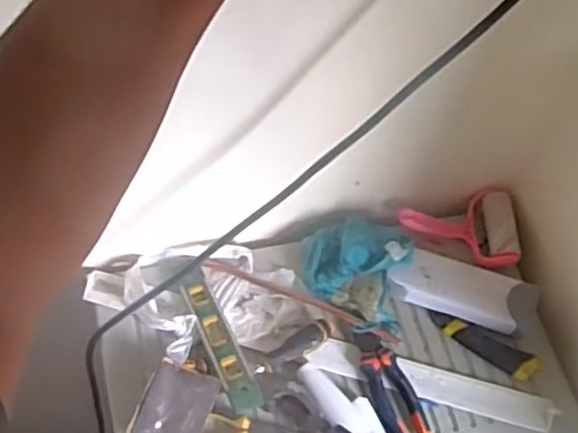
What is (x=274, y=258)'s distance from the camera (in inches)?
40.30

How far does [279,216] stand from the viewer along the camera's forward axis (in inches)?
40.77

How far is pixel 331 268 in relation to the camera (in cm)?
97.0

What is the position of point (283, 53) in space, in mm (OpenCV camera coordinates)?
(-8, -167, 783)

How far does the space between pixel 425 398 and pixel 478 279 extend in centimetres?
17.3

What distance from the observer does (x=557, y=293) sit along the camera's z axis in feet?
3.53

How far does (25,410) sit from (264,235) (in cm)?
68.2

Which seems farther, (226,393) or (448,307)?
(448,307)

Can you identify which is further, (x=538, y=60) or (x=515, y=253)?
(x=515, y=253)

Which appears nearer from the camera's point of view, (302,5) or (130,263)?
(302,5)

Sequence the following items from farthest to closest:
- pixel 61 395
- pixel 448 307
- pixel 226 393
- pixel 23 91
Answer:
pixel 61 395
pixel 448 307
pixel 226 393
pixel 23 91

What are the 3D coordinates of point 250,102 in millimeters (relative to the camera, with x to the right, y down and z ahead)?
(-45, -124, 821)

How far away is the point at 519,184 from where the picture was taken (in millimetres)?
1012

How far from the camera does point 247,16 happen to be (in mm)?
761

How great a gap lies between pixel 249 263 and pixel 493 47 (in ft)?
1.34

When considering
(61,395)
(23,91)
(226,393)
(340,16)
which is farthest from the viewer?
(61,395)

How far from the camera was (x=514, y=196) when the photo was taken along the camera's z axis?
1036mm

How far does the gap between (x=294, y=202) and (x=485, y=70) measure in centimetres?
30.0

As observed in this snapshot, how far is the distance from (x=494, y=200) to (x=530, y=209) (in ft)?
0.18

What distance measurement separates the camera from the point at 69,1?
31.6cm

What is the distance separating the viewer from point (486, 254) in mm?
1042

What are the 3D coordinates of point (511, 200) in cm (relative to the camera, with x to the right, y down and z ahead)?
(31.1, -1.9, 104.3)

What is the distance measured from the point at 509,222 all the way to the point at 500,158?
0.10m
